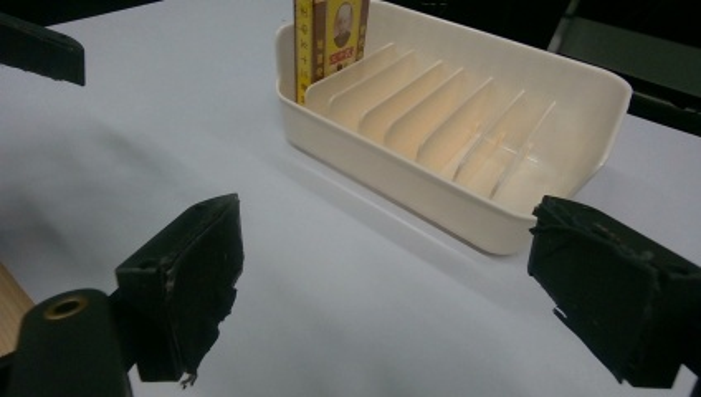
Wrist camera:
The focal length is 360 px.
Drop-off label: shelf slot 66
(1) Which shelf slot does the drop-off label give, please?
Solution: Shelf slot 66
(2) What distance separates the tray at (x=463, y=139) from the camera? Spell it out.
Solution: thirty-one centimetres
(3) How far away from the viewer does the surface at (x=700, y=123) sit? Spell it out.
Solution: one hundred sixty-one centimetres
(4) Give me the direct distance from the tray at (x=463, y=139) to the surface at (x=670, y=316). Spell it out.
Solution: twenty-seven centimetres
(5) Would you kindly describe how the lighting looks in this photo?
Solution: The lighting is rather dim, with soft shadows on the table surface.
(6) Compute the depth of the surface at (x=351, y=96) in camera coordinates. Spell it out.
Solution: twenty-eight centimetres
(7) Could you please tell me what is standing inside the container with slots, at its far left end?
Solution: A small yellow and dark box with a portrait printed on it is standing there.
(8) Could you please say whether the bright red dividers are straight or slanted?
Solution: The dividers look slanted, but they are cream-coloured rather than bright red.
